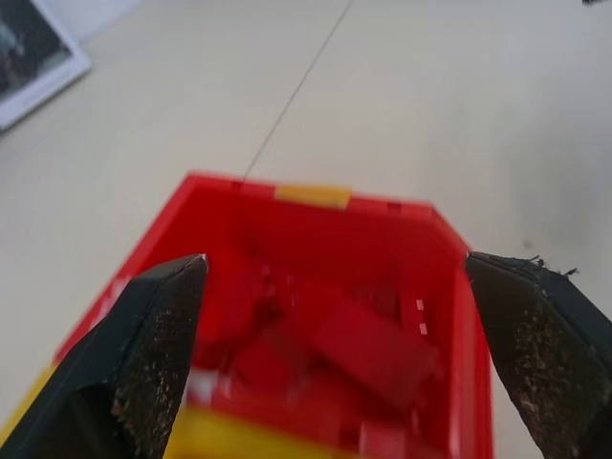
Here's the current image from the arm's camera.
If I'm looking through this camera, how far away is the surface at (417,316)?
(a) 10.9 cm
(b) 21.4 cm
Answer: b
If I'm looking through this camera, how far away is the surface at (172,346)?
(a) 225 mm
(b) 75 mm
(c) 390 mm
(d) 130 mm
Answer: b
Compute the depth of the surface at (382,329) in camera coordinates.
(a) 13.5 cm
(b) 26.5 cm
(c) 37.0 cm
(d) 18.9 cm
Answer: d
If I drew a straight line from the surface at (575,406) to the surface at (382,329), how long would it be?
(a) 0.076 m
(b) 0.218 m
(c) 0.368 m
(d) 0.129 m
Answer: d
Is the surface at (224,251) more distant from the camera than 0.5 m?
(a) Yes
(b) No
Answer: b
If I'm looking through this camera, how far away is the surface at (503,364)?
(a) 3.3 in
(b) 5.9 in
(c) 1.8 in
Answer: a
